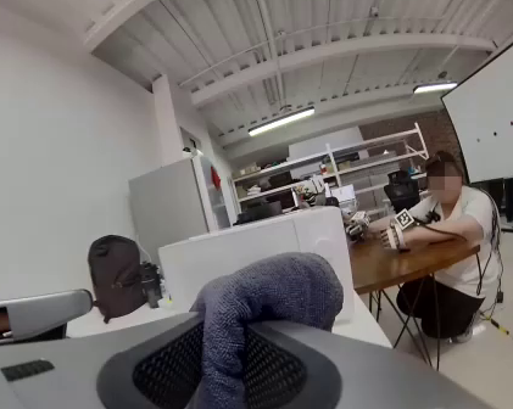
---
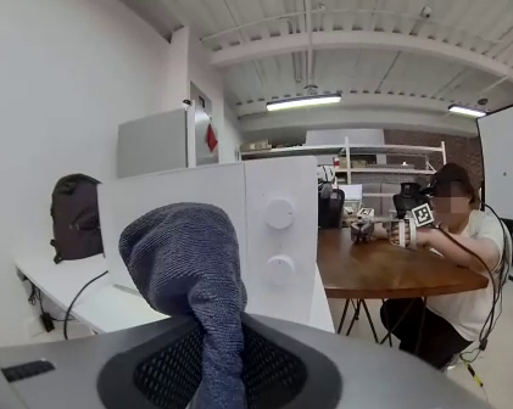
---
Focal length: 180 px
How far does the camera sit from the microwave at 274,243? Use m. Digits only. 0.241
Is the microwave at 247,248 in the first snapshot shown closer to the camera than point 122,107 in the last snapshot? yes
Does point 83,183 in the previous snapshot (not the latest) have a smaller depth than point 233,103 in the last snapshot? yes
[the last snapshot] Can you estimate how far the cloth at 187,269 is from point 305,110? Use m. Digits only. 4.199
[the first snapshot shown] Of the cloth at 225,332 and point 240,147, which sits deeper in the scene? point 240,147
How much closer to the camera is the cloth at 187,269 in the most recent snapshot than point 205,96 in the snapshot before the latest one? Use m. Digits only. 2.167
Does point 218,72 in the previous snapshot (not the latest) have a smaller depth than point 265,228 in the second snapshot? no
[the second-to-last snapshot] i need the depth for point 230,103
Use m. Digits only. 2.806
